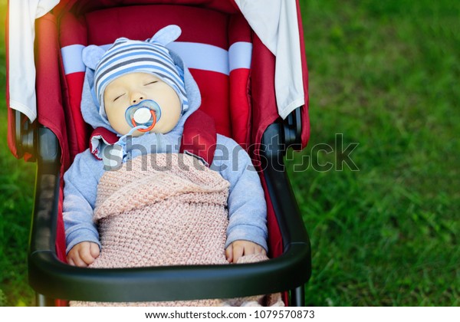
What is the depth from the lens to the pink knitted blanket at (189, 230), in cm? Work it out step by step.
Edge pixels: (68, 303), (284, 304)
Actual size across the view ~ 27.8 cm
Size in pixels = sqrt((284 - 68)**2 + (304 - 303)**2) = 216 px
Focal length ~ 1850 px
Depth = focal length * actual size / size in pixels = 1850 * 27.8 / 216 = 238.1 cm
